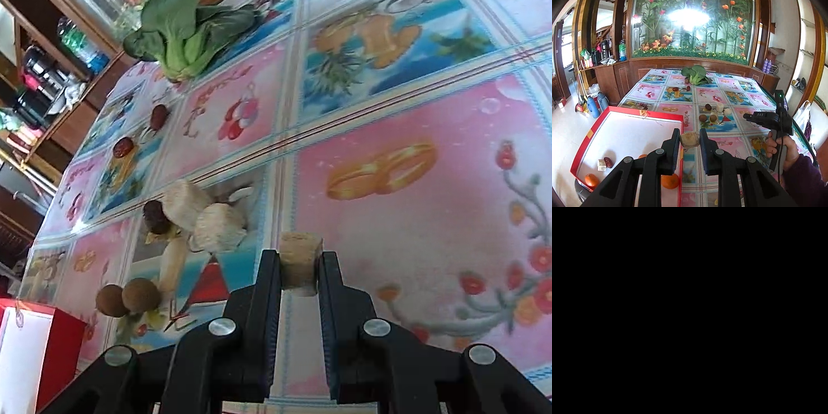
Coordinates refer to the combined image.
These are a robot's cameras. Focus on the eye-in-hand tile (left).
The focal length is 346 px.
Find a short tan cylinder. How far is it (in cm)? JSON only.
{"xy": [300, 264], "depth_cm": 11.4}
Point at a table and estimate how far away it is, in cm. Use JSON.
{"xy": [415, 140], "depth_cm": 15.4}
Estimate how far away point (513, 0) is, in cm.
16.7
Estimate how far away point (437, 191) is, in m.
0.133
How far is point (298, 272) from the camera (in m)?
0.114
